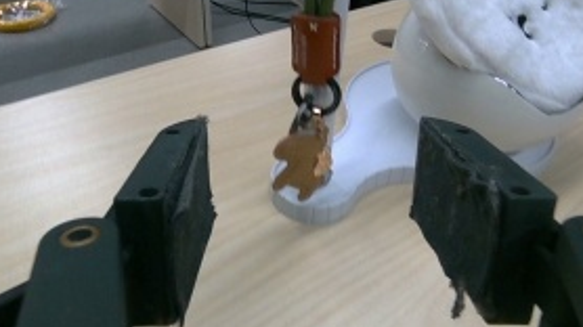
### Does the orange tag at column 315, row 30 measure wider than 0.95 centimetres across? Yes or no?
Yes.

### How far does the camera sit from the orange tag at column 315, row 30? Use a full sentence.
In this image, the depth of the orange tag at column 315, row 30 is roughly 22.0 centimetres.

